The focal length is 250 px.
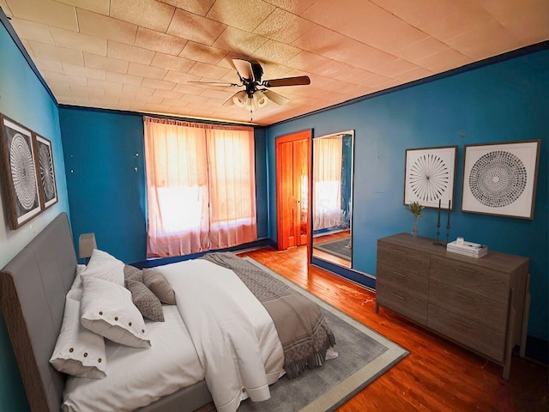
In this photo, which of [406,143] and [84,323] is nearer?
[84,323]

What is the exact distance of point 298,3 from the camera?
137 centimetres

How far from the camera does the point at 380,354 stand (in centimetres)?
217

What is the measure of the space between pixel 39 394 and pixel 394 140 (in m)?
3.47

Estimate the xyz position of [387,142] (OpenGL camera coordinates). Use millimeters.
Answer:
(1376, 779, -3061)

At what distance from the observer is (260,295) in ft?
7.00

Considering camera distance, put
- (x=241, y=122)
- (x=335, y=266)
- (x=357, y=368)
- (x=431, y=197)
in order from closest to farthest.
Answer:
(x=357, y=368)
(x=431, y=197)
(x=335, y=266)
(x=241, y=122)

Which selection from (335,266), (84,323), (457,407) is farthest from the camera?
(335,266)

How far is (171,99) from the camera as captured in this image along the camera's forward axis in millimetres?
3123

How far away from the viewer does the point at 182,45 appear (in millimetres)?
1805

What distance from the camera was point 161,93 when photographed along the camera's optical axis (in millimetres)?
2918

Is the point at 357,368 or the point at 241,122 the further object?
the point at 241,122

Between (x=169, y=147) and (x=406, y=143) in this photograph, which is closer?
(x=406, y=143)

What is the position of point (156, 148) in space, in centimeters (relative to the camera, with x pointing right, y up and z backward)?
(-184, 90, -391)

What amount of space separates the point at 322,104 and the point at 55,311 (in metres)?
3.50

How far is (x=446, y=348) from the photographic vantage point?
224 centimetres

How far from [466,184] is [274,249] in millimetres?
3539

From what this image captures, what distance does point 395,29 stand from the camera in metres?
1.65

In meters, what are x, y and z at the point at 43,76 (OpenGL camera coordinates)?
(-2.18, 1.21, -2.36)

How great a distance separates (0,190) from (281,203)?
13.2 ft

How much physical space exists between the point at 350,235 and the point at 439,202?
130cm

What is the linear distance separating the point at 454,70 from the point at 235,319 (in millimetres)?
2921

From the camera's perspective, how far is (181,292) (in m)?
2.10
